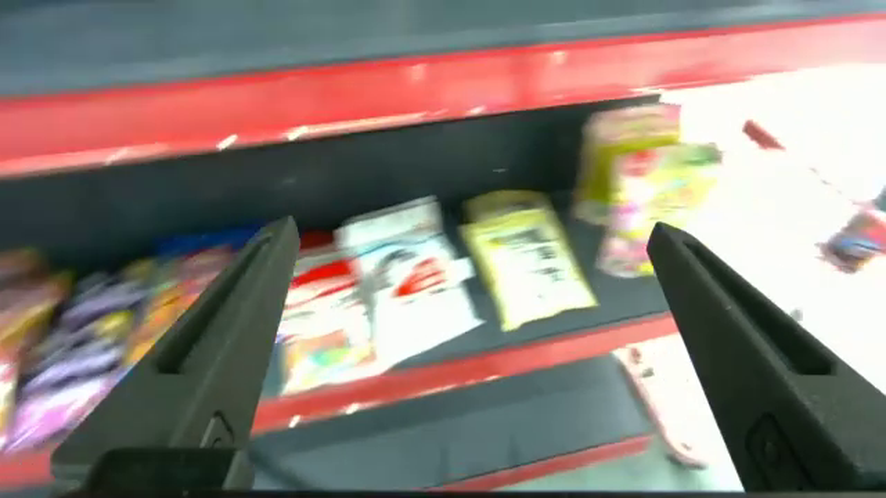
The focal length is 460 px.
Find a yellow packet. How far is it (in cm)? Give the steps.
Pixel: (518, 246)
Edge pixels: (487, 283), (568, 249)
Size in the image = sqrt((568 - 487)**2 + (283 - 249)**2) = 88 px
True size ~ 13.6 cm
Distance = focal length * true size / size in the image = 460 * 13.6 / 88 = 71.1 cm
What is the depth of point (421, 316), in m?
0.607
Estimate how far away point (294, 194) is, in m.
0.691
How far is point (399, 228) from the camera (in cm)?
67.5
